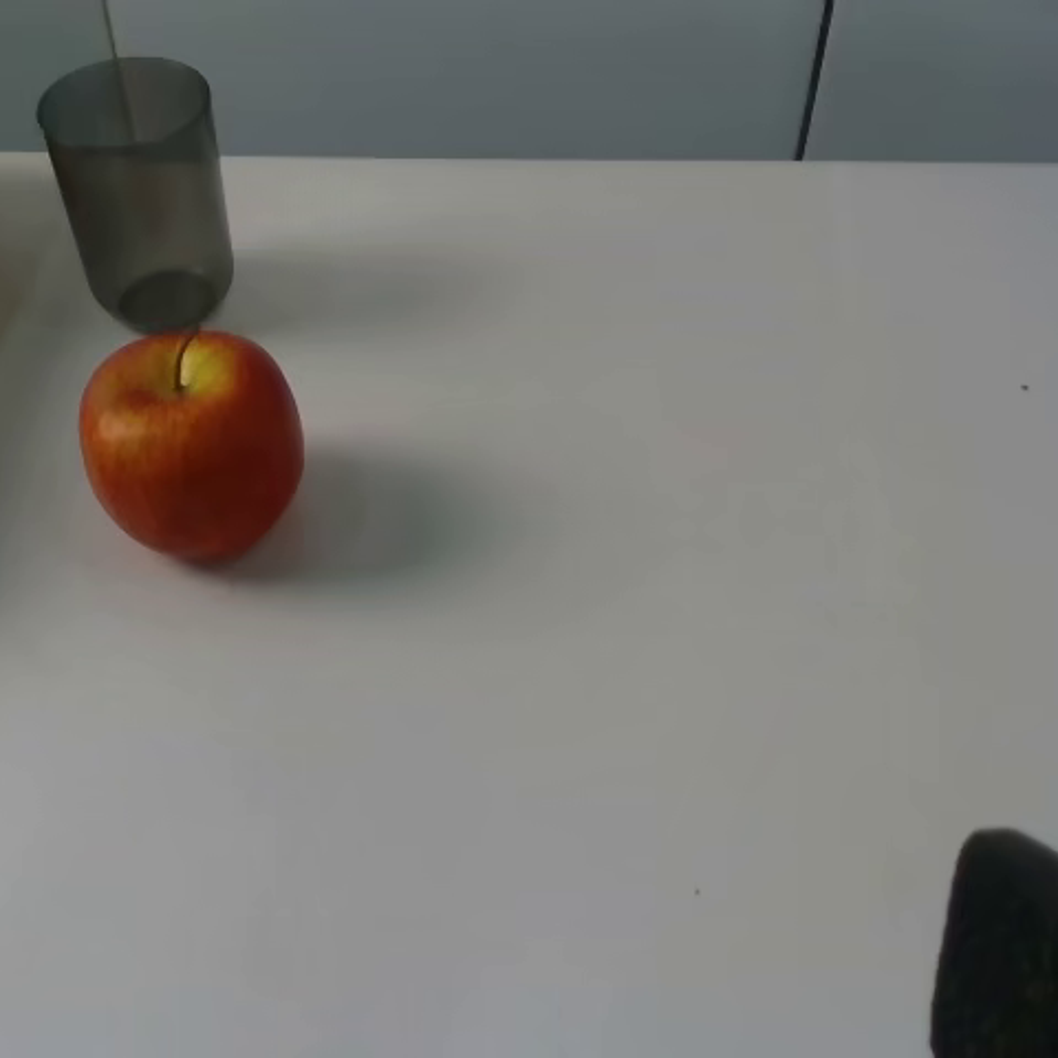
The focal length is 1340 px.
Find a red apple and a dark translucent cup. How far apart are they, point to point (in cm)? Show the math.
Red apple: at (192, 441), depth ~ 45.0 cm
Dark translucent cup: at (135, 195), depth ~ 52.9 cm
Gap across the image ~ 10.7 cm
Depth gap = 52.9 - 45.0 = 7.9 cm
Total distance = sqrt(gap across the image**2 + depth gap**2) = sqrt(10.7**2 + 7.9**2) = 13.3 cm
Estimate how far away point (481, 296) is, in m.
0.589
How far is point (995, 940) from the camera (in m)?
0.115
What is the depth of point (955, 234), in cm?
60.2
